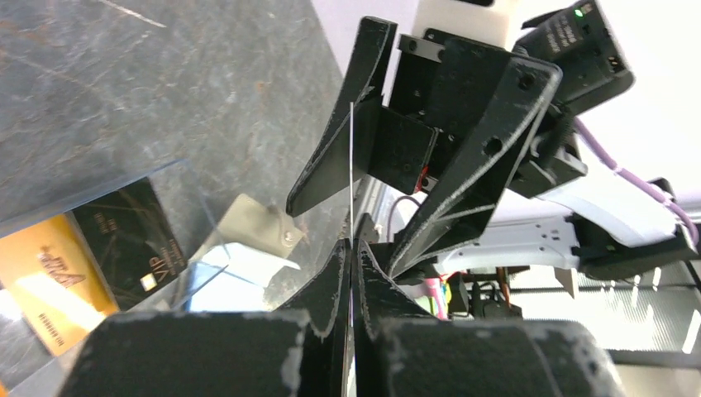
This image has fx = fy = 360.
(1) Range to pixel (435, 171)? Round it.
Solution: 9 inches
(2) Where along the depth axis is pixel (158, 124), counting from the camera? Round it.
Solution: 13 inches
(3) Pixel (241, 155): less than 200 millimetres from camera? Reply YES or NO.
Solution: NO
